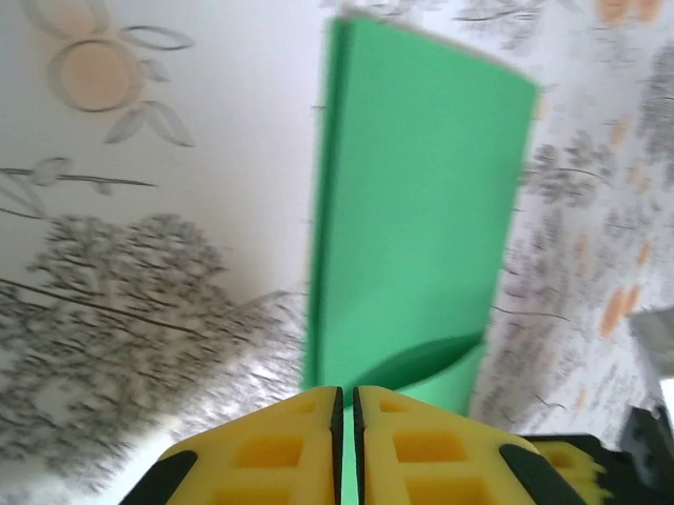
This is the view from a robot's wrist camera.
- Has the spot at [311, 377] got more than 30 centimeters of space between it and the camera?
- No
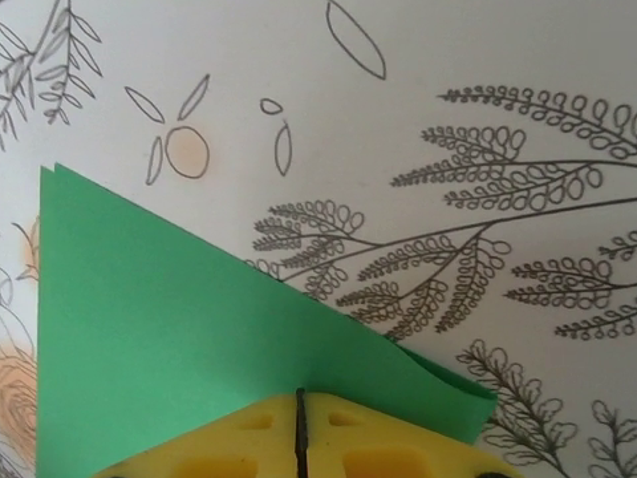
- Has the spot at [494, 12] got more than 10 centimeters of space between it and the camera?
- No
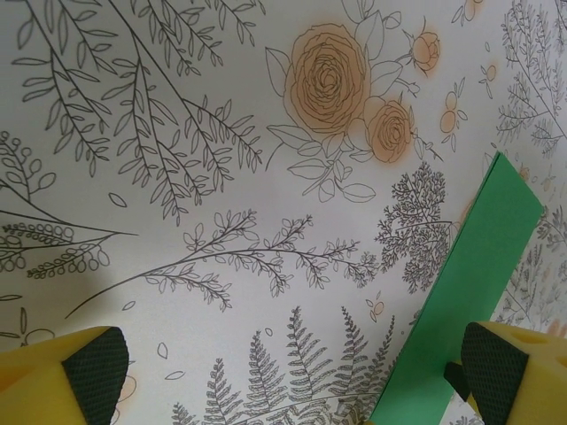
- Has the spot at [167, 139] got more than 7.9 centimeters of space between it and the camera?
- Yes
